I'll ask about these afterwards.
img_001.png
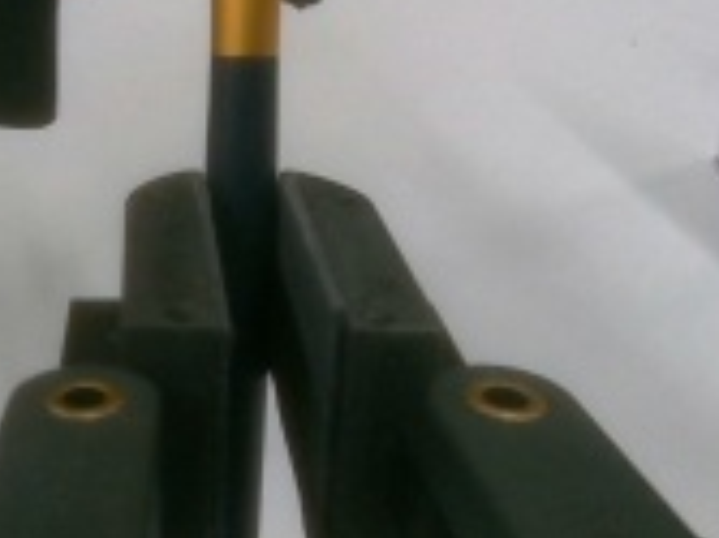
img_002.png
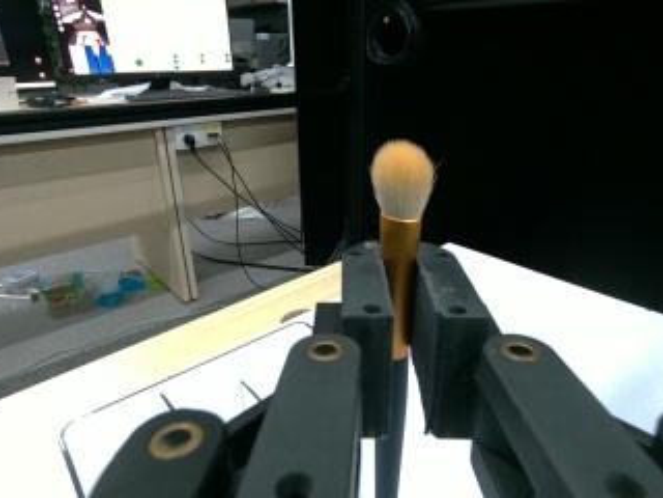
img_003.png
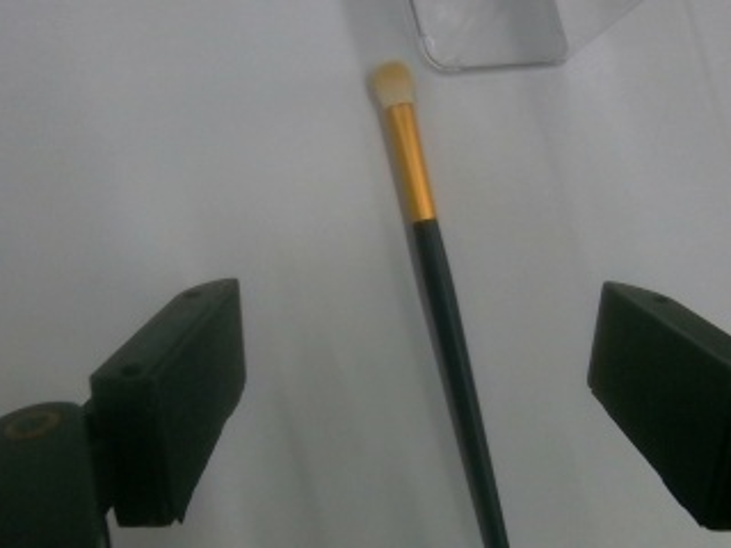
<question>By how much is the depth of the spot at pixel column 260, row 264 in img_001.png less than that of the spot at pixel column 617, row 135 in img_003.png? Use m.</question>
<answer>0.089 m.</answer>
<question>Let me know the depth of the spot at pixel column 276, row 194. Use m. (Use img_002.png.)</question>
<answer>Approximately 1.917 m.</answer>
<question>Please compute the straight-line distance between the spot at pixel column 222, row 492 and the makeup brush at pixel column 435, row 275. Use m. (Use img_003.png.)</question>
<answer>Approximately 0.080 m.</answer>
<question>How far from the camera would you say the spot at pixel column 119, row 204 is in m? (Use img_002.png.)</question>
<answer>Approximately 1.557 m.</answer>
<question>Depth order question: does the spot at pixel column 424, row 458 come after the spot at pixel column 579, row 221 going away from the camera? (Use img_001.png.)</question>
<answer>No.</answer>
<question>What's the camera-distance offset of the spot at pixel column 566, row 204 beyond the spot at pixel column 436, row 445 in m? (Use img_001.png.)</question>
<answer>Approximately 0.239 m.</answer>
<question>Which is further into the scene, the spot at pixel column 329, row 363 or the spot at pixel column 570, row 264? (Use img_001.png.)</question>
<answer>The spot at pixel column 570, row 264.</answer>
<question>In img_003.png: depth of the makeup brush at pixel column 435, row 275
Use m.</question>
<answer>Approximately 0.143 m.</answer>
